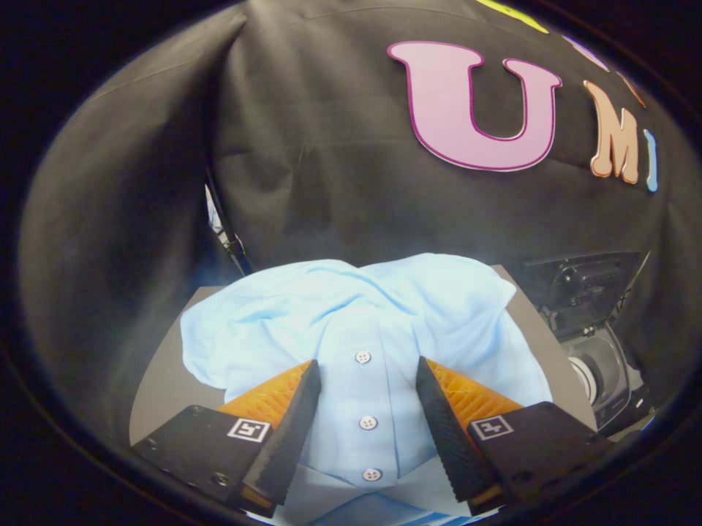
Operator: From the camera's point of view, is pixel [276, 256] or pixel [246, 121] farther away?
Robot: pixel [276, 256]
Operator: Camera-to-pixel [506, 168] range, in centimeters? Number only.
Robot: 37.0
Operator: Quick one: depth of pixel [308, 153], in centimeters? Number only.
Robot: 41.0
Operator: Pixel [412, 158] is how far from the camera, in centimeters? Number only.
Robot: 39.6
Operator: Can you estimate how far pixel [504, 161] is from pixel [506, 168], in centimeters? Number only.
Robot: 2.0
Operator: please estimate depth for pixel [349, 196]
(Unit: centimeters) Number only.
Robot: 46.1
